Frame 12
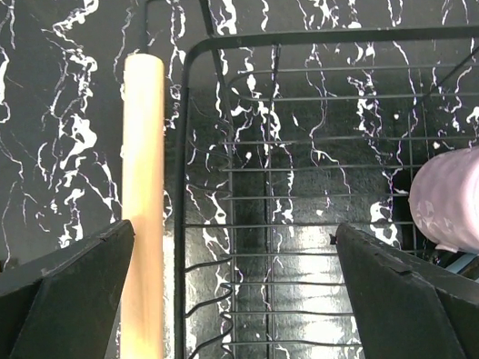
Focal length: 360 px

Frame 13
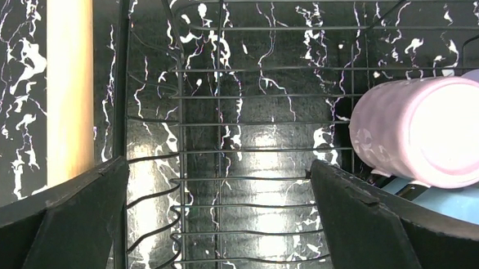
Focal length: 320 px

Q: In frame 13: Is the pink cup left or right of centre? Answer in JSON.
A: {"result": "right"}
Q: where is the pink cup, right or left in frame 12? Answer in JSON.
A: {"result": "right"}
